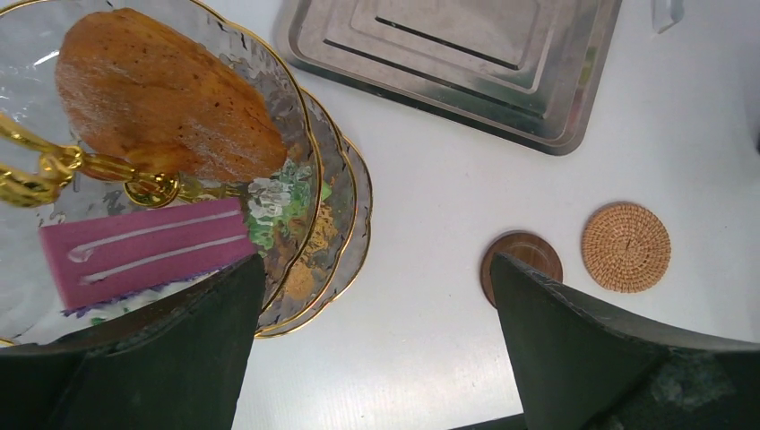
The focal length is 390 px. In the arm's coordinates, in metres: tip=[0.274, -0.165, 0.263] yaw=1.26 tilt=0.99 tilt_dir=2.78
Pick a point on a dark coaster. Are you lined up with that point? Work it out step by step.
Dark coaster: at (523, 245)
Going straight down, the gripper lands at: (361, 258)
Gap right in the picture ≈ 0.174 m
Gap up in the picture ≈ 0.013 m
Picture right, in the arm's axes = (cos(yaw), sin(yaw)) = (cos(1.26), sin(1.26)) = (0.306, 0.952)
Picture up, in the arm's axes = (-sin(yaw), cos(yaw)) = (-0.952, 0.306)
Move = gap right × picture right + gap up × picture up = 0.174 × (0.306, 0.952) + 0.013 × (-0.952, 0.306) = (0.041, 0.170) m
Goal = tip + move = (0.274, -0.165) + (0.041, 0.170) = (0.315, 0.005) m
Distance to move = √(0.041² + 0.170²) = 0.175 m
Lined up (within 0.02 m)? 0.175 ≥ 0.02, so no
